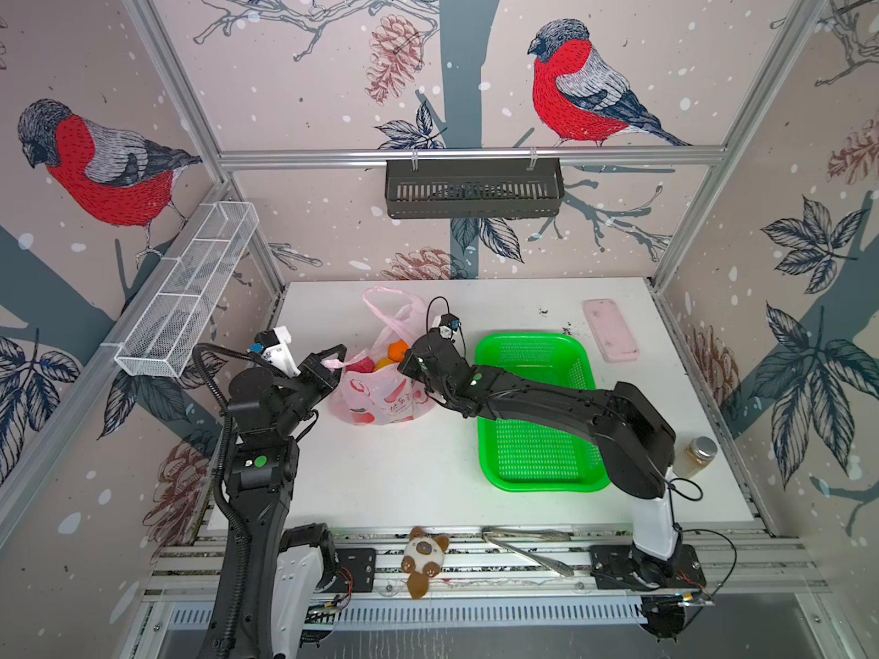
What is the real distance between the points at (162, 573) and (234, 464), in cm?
45.4
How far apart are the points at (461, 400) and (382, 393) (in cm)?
23.2
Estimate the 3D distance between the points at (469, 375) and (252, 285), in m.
0.790
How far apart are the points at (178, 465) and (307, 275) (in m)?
0.636
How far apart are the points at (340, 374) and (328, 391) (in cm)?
5.2
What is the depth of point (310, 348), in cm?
109.1
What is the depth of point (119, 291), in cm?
70.9
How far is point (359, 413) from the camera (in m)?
0.858
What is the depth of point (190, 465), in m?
0.868
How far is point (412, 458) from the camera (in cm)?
89.3
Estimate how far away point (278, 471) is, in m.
0.520
